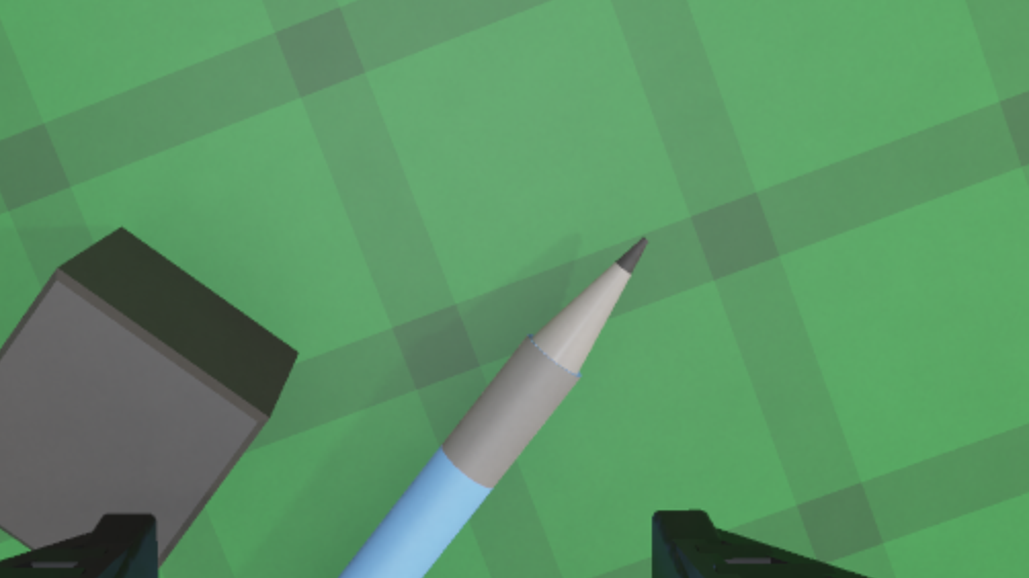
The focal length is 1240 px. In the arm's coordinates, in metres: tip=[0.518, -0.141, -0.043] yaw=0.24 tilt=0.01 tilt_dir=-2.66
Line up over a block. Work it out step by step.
Block: pixel (111, 400)
Going straight down, the gripper lands at: (414, 435)
Error right in the image ~ -0.033 m
Error up in the image ~ 0.014 m
Image right, in the arm's axes = (cos(yaw), sin(yaw)) = (cos(0.24), sin(0.24)) = (0.971, 0.238)
Image up, in the arm's axes = (-sin(yaw), cos(yaw)) = (-0.238, 0.971)
Move = error right * image right + error up * image up = -0.033 * (0.971, 0.238) + 0.014 * (-0.238, 0.971) = (-0.035, 0.006) m
Target = tip + move = (0.518, -0.141) + (-0.035, 0.006) = (0.483, -0.135) m
Length of the move = sqrt((-0.035)**2 + 0.006**2) = 0.036 m
Lined up before the move (within 0.02 m)? 0.036 >= 0.02, so no
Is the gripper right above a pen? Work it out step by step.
Pen: pixel (462, 472)
Going straight down, the gripper lands at: (414, 435)
Error right in the image ~ 0.007 m
Error up in the image ~ -0.002 m
Image right, in the arm's axes = (cos(yaw), sin(yaw)) = (cos(0.24), sin(0.24)) = (0.971, 0.238)
Image up, in the arm's axes = (-sin(yaw), cos(yaw)) = (-0.238, 0.971)
Move = error right * image right + error up * image up = 0.007 * (0.971, 0.238) + (-0.002) * (-0.238, 0.971) = (0.007, 0.000) m
Target = tip + move = (0.518, -0.141) + (0.007, 0.000) = (0.525, -0.141) m
Length of the move = sqrt(0.007**2 + 0.000**2) = 0.007 m
Lined up (within 0.02 m)? 0.007 < 0.02, so yes
